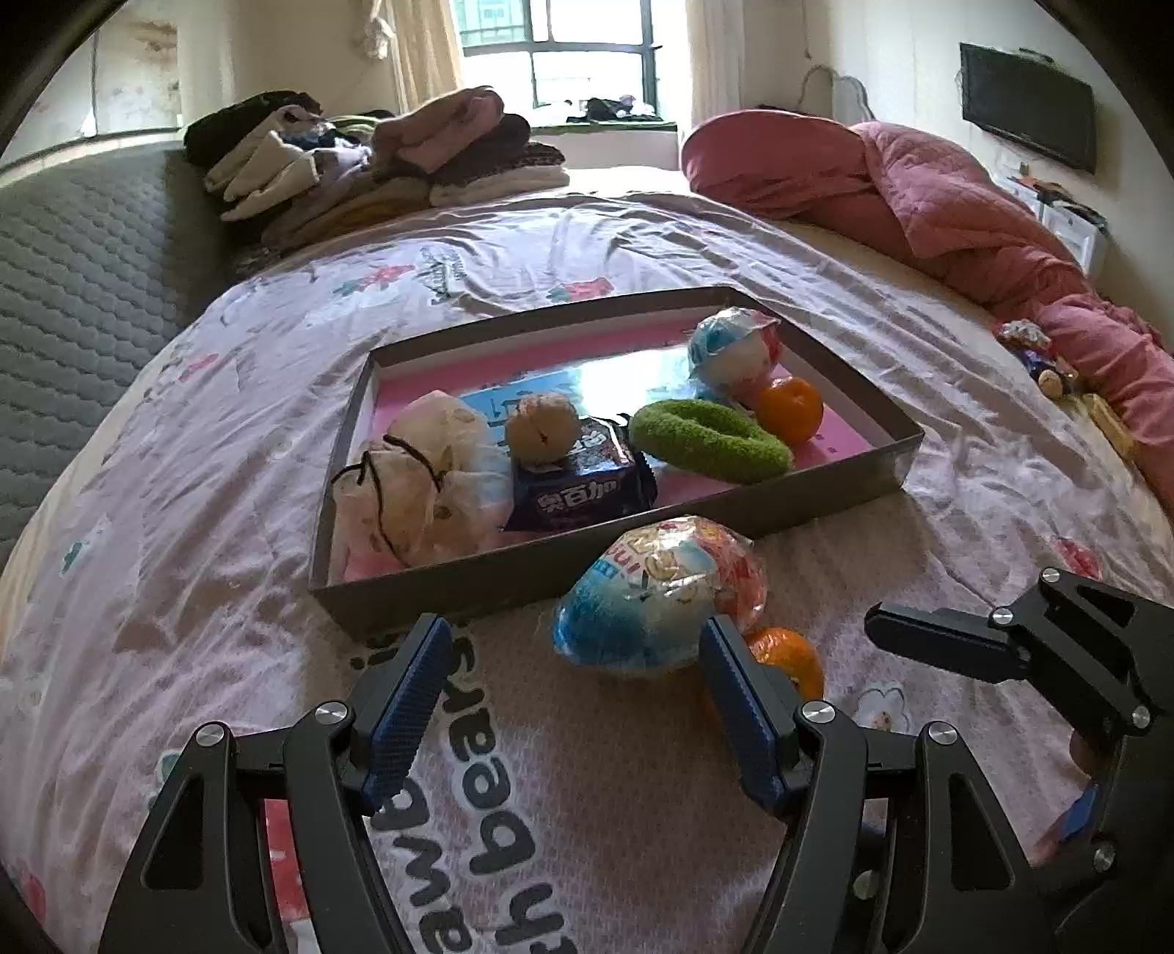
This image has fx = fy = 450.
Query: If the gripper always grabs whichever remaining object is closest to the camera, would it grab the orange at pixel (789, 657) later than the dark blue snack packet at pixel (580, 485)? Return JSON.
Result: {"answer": "no"}
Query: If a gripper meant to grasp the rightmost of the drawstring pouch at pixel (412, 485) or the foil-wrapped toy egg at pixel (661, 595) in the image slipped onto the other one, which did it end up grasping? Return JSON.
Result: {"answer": "the drawstring pouch"}
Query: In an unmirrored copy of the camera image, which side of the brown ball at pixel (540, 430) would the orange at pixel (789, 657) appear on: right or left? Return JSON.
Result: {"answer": "right"}
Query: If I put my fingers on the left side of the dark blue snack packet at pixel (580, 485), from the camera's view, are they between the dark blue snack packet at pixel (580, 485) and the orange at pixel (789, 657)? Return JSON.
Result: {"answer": "no"}
